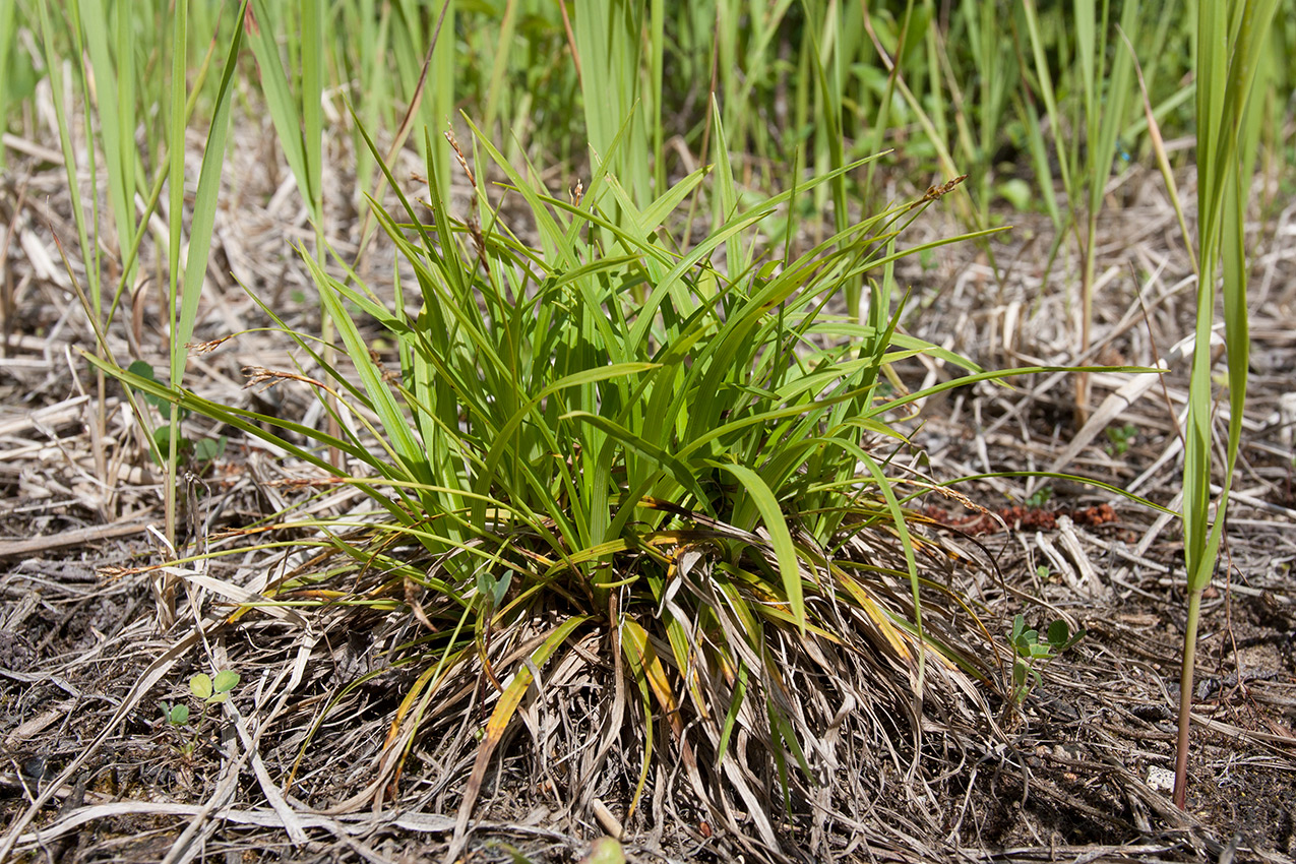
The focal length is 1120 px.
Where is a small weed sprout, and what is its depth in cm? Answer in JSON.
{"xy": [1036, 653], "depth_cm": 43.7}
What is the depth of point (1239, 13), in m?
0.351
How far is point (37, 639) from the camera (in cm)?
49.8
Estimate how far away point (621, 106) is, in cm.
52.3
